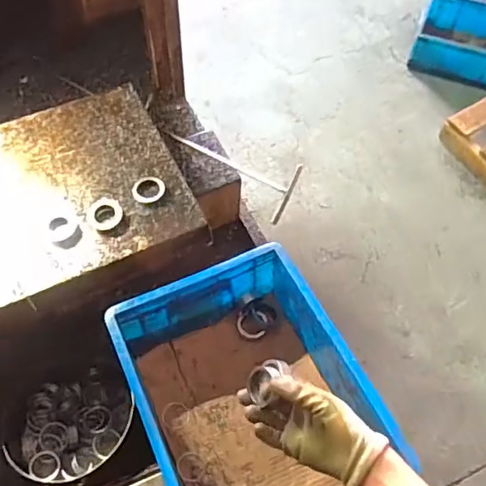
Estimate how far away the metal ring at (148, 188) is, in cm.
77.8
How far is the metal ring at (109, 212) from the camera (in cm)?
75.9
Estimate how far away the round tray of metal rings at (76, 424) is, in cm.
81.4
